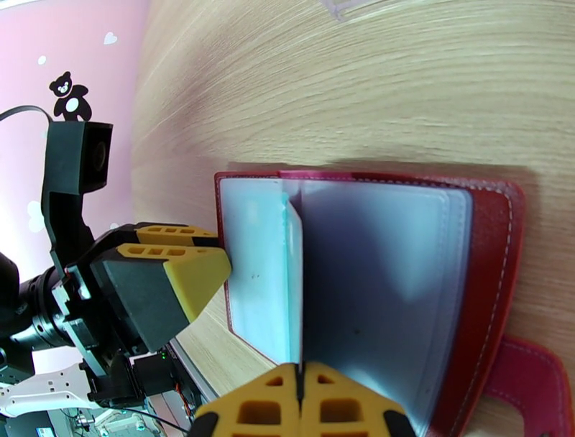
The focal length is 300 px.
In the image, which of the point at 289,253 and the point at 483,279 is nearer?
the point at 483,279

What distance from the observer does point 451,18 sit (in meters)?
0.064

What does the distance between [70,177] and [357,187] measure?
148 millimetres

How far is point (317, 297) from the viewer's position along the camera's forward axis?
0.358ft

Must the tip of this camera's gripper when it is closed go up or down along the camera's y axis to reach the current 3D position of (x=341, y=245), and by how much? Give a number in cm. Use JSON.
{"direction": "up", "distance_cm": 4.2}

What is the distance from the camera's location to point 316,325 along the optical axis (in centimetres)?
11.0

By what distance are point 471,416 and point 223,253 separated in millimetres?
143

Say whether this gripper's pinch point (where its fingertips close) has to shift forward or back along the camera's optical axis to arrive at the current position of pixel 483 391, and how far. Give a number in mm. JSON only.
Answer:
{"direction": "back", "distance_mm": 23}

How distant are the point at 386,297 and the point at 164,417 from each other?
79.5 cm

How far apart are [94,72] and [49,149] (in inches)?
21.92

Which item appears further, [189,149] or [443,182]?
[189,149]

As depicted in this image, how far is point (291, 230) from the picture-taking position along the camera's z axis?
11.7 centimetres

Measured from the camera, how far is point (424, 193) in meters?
0.072

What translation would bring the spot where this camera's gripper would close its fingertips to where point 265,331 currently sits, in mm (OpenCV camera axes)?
(-18, 5, 56)

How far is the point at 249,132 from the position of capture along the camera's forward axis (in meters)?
0.158

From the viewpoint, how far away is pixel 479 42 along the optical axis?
6.0cm

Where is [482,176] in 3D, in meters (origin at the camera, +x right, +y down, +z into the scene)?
(0.049, -0.013, 0.069)

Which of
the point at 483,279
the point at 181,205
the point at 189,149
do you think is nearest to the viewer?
the point at 483,279

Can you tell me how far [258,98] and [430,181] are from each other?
10.5 cm

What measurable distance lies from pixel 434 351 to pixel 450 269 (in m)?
0.025

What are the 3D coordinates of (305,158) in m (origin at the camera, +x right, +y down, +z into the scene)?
(0.003, -0.028, 0.124)

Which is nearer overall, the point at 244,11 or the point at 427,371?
the point at 427,371

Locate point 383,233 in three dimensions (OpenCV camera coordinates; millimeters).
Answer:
(24, 2, 84)

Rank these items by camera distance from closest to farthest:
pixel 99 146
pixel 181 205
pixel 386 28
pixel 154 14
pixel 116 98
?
pixel 386 28 → pixel 99 146 → pixel 181 205 → pixel 154 14 → pixel 116 98

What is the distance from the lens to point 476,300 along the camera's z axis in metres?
0.064

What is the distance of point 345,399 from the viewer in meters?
0.067

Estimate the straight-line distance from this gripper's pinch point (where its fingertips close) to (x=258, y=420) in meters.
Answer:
0.024
